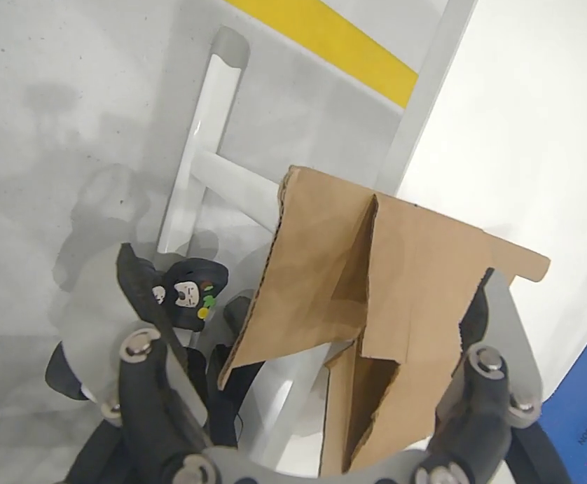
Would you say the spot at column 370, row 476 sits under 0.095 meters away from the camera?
yes
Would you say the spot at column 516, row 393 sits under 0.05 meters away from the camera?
no
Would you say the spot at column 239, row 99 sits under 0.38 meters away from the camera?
no
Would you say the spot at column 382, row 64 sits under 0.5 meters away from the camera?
no
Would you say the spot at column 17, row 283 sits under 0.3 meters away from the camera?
no
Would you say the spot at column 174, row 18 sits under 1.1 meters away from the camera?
yes
